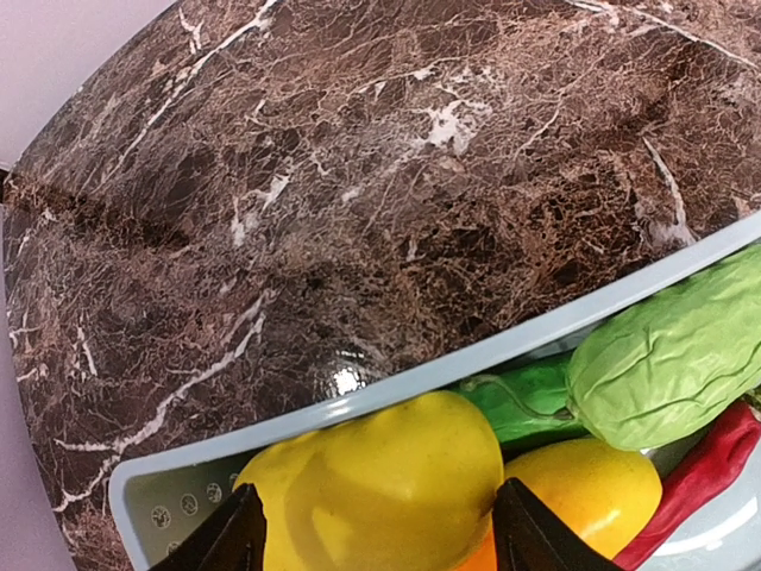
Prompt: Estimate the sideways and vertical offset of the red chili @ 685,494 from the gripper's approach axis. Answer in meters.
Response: The in-plane displacement from the gripper axis to the red chili @ 685,494 amounts to 0.122 meters to the right and 0.034 meters down.

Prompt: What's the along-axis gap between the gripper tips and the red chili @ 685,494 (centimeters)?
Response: The approach-axis offset between the TCP and the red chili @ 685,494 is 0.8 centimeters.

